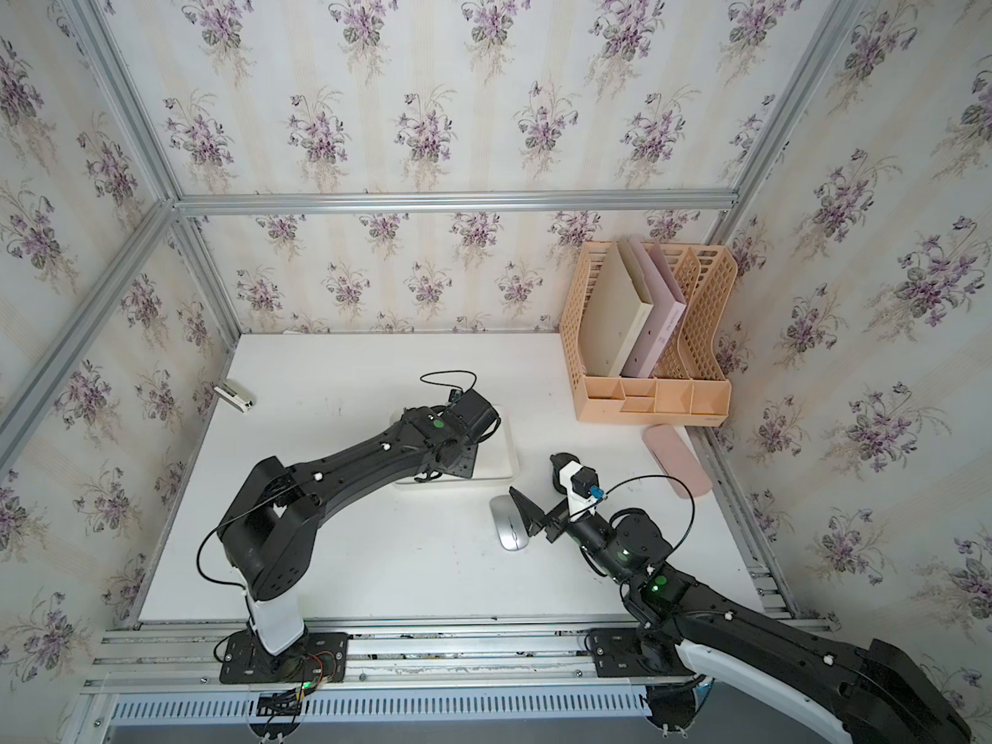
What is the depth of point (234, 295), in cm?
117.5
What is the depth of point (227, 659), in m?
0.735
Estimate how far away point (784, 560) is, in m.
0.891
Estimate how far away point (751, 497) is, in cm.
96.8
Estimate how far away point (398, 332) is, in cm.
126.6
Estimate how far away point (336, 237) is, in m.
1.068
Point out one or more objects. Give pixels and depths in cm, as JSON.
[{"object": "peach plastic file organizer", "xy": [689, 384], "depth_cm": 101.5}, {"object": "aluminium base rail frame", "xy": [519, 681], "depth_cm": 72.6}, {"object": "pink folder", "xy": [666, 312], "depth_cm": 88.2}, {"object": "beige folder", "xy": [614, 310], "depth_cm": 101.8}]
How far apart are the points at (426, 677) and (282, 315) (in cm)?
90.7
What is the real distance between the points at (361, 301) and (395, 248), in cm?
18.3
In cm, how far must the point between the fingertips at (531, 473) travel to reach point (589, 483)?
14.4
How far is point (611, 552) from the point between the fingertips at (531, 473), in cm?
17.7
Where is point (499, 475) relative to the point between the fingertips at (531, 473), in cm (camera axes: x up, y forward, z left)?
-4.6, 18.9, 2.7
